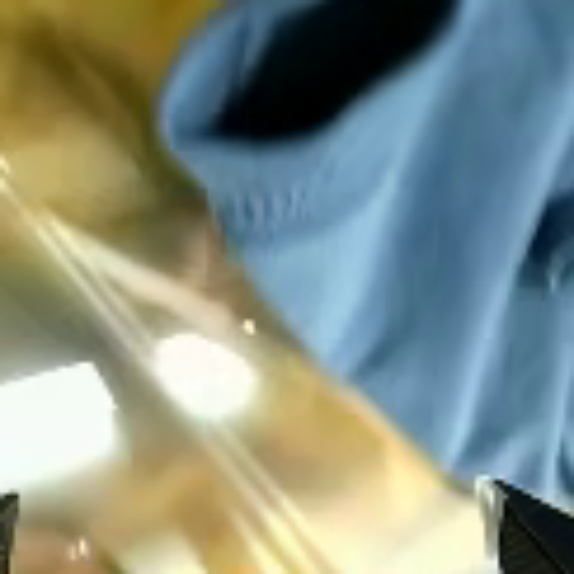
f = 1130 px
Could you estimate how far point <54, 392> is from the camera (centimetres)? Roughly is fine.
approximately 25 centimeters
Guess how far point <2, 411> is from the lens. [centimetres] Roughly is fine.
approximately 25 centimeters
Quick one: depth of point <115, 345> (centimetres)? Roughly is fine.
approximately 25 centimeters
Give me the range from the camera to point <30, 7>. [centimetres] Roughly is fine.
approximately 23 centimeters
Tell me how far it is between point <82, 411> and point <2, 228>. [centimetres] Roughly is fine.
approximately 4 centimeters
Work out how far point <82, 411> is from the camera's viewpoint. [centimetres] Roughly is fine.
approximately 25 centimeters
Depth of point <44, 369> from the viewer (centimetres)? Roughly is fine.
approximately 25 centimeters
Can you estimate how far point <30, 7> is from point <44, 369> (centimetres)? Roughly is fine.
approximately 8 centimeters
